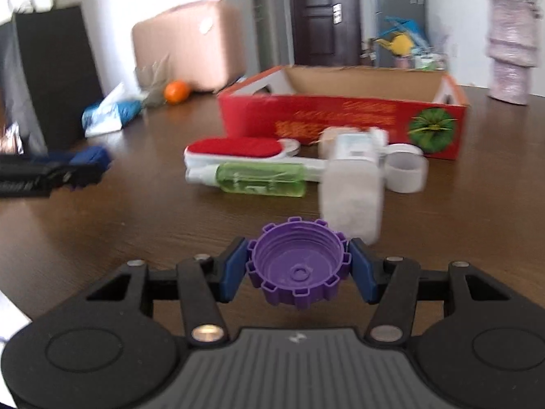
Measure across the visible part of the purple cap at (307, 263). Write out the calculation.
Real span ≈ 4.2 cm
Endpoints: (248, 258), (350, 267)
Span in the image = sqrt((350 - 248)^2 + (267 - 258)^2) = 102 px
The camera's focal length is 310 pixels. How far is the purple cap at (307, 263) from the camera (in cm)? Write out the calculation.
Depth = focal length * real span / span in the image = 310 * 4.2 / 102 = 12.8 cm
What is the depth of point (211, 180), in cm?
31.0
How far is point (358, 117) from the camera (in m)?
0.36
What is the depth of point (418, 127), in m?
0.34
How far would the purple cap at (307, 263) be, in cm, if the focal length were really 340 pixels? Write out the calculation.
Depth = focal length * real span / span in the image = 340 * 4.2 / 102 = 14.0 cm
